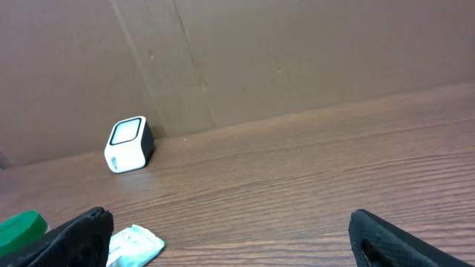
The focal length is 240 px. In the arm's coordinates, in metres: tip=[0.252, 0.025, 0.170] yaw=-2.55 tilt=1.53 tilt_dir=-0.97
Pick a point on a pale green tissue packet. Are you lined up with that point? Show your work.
Pale green tissue packet: pixel (136, 245)
Spot straight below the gripper: below the image
Gap right in the image ≈ -0.179 m
Gap up in the image ≈ 0.147 m
Image right, in the arm's axes = (cos(yaw), sin(yaw)) = (cos(-2.55), sin(-2.55)) = (-0.830, -0.558)
Image up, in the arm's axes = (-sin(yaw), cos(yaw)) = (0.558, -0.830)
Move = gap right × image right + gap up × image up = -0.179 × (-0.830, -0.558) + 0.147 × (0.558, -0.830) = (0.231, -0.022) m
New position = tip + move = (0.252, 0.025) + (0.231, -0.022) = (0.483, 0.003) m
Length of the move = √(0.231² + (-0.022)²) = 0.232 m
Lined up (within 0.02 m)? 0.232 ≥ 0.02, so no
